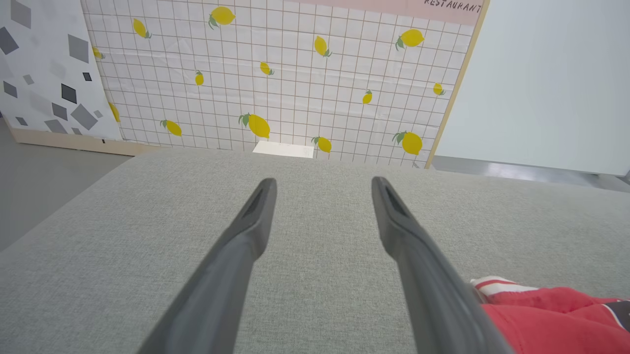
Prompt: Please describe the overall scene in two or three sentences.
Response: Two grey gripper fingers extend over a flat, light grey surface that is mostly empty. A piece of red fabric with white and dark parts lies at the lower right. Behind the surface stand decorated panels, one of them printed with lemons, beside a plain pale area.

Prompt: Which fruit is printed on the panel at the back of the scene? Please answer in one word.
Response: Lemon

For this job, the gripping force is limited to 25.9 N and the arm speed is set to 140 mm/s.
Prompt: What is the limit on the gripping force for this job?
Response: 25.9 N

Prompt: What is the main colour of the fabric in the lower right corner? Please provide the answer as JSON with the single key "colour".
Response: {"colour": "red"}

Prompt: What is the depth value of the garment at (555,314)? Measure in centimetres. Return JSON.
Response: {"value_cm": 15.5}

